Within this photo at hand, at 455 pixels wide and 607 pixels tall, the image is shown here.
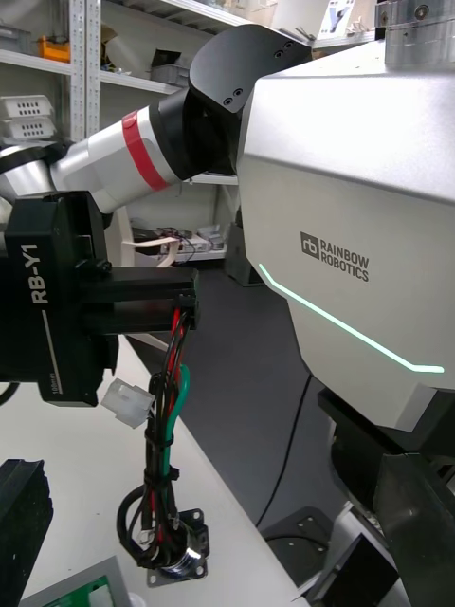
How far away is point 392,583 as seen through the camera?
2.126 feet

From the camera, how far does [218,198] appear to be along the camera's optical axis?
3980mm

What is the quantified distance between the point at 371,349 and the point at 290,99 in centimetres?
17.2

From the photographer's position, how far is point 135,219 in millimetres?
3521

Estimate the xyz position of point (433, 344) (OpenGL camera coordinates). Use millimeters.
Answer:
(110, -23, -195)

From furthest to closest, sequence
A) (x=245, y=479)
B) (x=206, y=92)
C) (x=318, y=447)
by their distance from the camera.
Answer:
(x=318, y=447), (x=245, y=479), (x=206, y=92)

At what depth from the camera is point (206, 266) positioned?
3.983 m

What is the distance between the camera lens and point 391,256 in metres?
0.192

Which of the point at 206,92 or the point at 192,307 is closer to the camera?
the point at 192,307

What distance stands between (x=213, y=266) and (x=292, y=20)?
224.7 cm

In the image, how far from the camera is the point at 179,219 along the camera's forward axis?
12.498 feet

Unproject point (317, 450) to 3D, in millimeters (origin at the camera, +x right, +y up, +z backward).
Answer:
(445, -713, -1780)

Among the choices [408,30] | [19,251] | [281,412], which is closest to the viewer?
[19,251]

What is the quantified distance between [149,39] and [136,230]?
148.8 centimetres

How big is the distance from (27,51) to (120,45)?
0.710 m

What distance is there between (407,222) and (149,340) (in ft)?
6.795

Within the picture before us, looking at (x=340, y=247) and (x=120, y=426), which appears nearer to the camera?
(x=340, y=247)

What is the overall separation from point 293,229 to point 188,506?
1.403 feet

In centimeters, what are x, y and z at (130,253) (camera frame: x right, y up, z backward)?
(-43.5, 22.3, -172.2)

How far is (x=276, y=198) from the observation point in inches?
9.99

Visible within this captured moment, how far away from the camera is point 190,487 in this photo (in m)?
0.537

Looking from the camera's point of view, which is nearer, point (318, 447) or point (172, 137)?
point (172, 137)

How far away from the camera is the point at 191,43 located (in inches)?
110.22
